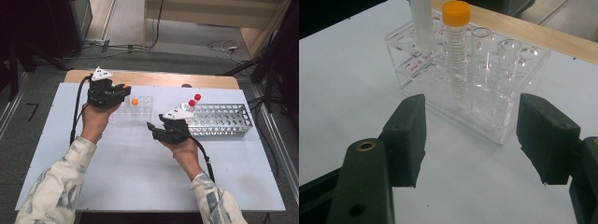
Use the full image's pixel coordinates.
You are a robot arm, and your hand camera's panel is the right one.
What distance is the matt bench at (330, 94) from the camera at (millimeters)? 276 millimeters
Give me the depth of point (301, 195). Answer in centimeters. 6.4 centimeters
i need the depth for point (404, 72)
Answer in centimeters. 24.9 centimeters
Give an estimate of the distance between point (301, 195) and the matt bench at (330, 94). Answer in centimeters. 24.5 centimeters
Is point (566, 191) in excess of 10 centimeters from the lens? yes
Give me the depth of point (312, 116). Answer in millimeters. 252 millimeters
